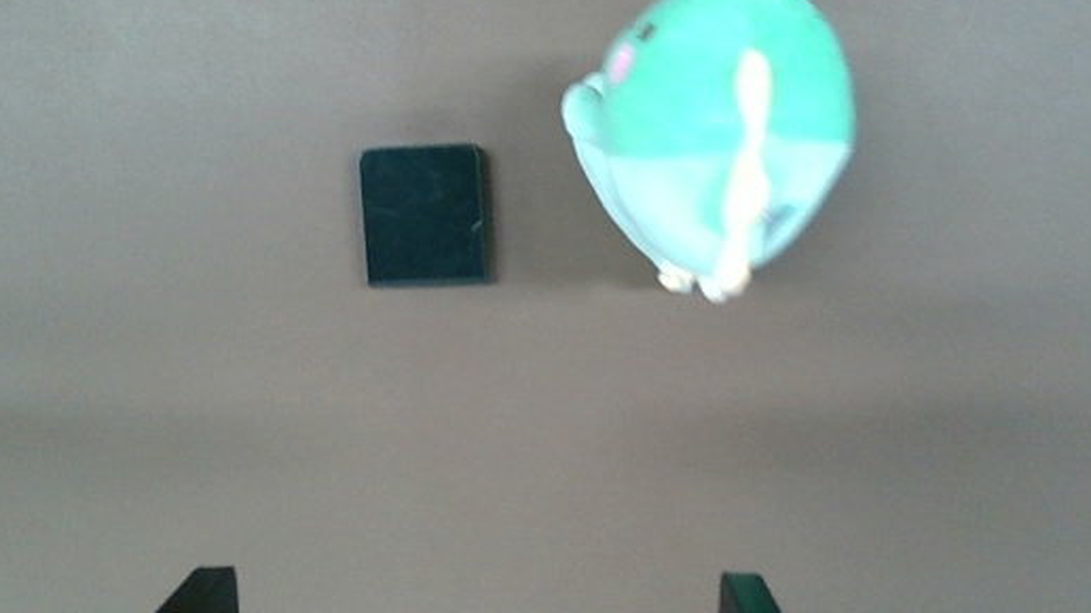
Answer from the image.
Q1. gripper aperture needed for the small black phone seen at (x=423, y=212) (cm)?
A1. 7.6 cm

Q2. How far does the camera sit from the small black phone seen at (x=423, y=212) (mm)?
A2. 481 mm

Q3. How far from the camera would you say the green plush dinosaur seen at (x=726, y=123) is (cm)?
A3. 31.0 cm

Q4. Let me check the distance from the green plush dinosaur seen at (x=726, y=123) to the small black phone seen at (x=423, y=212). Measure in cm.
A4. 22.1 cm

